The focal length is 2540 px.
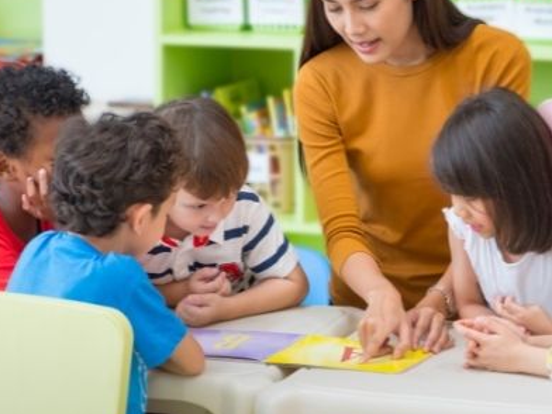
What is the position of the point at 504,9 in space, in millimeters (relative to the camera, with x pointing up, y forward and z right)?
(442, 5665, 511)

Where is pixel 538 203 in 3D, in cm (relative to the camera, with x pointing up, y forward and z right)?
(0, 345, 36)

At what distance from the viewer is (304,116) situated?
400cm

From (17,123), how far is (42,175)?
6.0 inches

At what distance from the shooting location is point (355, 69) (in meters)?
3.99

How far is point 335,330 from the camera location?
369 centimetres

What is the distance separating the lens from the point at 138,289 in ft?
10.3

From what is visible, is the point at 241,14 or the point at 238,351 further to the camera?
the point at 241,14

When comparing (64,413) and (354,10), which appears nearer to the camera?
(64,413)

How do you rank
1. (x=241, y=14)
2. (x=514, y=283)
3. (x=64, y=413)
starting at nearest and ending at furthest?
(x=64, y=413) → (x=514, y=283) → (x=241, y=14)

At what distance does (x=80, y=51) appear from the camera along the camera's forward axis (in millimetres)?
6297

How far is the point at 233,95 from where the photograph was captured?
624 cm

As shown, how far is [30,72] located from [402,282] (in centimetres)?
69

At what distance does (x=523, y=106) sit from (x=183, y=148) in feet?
1.55

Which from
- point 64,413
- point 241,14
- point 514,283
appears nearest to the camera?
point 64,413

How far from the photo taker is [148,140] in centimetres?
322

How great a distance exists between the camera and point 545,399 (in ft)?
9.93

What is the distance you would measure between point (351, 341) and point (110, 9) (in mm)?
2895

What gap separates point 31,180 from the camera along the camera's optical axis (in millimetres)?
3641

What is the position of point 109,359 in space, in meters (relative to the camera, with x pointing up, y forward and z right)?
(-0.17, 2.89, -0.19)

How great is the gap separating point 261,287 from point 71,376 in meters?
0.92

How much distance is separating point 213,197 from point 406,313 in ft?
1.03
